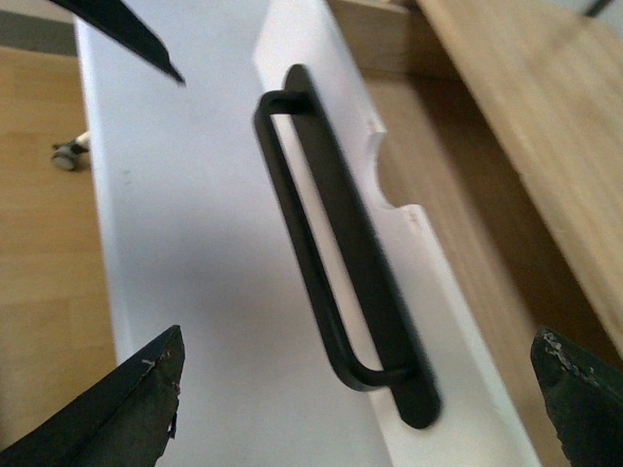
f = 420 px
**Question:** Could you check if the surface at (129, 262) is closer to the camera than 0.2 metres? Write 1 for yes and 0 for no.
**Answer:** 0

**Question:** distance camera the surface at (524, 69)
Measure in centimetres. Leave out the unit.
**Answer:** 28

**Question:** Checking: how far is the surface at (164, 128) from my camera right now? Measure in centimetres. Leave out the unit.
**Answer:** 41

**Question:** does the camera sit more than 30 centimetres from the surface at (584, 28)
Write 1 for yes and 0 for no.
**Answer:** 1

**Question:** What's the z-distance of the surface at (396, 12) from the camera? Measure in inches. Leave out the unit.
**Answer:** 13

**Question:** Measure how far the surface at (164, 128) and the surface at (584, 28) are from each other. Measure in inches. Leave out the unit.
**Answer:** 16

